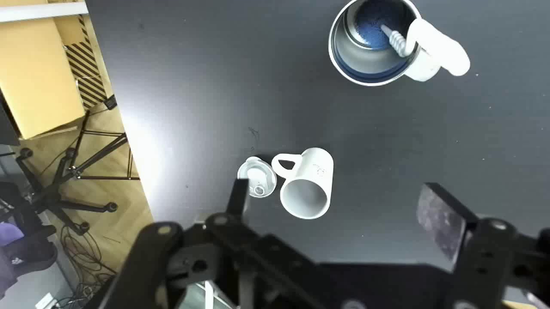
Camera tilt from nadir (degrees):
33
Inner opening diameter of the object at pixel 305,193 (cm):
7.6
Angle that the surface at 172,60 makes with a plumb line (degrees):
90
